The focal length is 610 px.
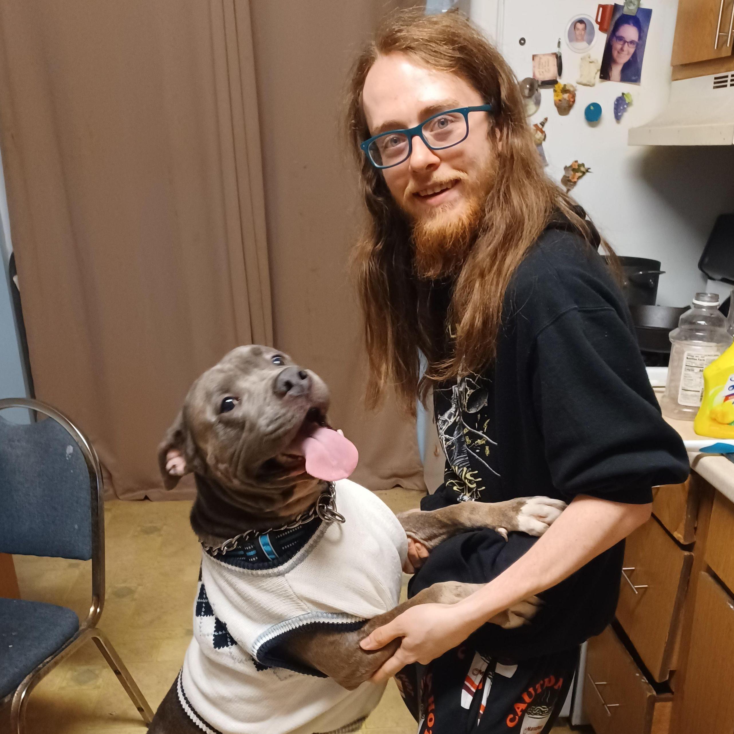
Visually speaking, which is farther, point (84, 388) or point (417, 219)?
point (84, 388)

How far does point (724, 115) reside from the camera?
1.79 m

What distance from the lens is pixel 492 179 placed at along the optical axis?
1.10 metres

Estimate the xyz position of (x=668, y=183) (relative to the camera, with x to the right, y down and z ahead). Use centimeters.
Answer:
(118, -72, 240)

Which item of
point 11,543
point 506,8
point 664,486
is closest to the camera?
point 664,486

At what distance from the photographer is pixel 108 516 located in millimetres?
3172

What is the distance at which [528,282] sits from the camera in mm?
925

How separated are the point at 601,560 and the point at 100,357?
9.11ft

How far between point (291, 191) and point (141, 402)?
4.37ft

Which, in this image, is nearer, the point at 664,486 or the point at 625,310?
the point at 625,310

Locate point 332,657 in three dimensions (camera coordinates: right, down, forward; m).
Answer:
(-0.06, 0.52, 1.10)

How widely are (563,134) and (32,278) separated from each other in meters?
2.50

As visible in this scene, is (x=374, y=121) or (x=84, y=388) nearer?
(x=374, y=121)

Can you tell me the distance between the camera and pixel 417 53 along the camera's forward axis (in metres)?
1.09

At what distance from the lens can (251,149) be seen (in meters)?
2.80

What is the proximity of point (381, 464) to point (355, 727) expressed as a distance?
2.00 metres

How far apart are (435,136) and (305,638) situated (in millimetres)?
914

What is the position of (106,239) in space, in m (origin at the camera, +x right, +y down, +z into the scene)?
(-1.26, -0.61, 2.96)

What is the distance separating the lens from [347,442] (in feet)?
3.56

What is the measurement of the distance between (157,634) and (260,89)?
2350mm

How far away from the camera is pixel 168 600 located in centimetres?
258

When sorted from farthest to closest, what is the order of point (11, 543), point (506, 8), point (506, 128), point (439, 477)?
point (439, 477) > point (506, 8) > point (11, 543) > point (506, 128)

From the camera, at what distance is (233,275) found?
9.74 feet
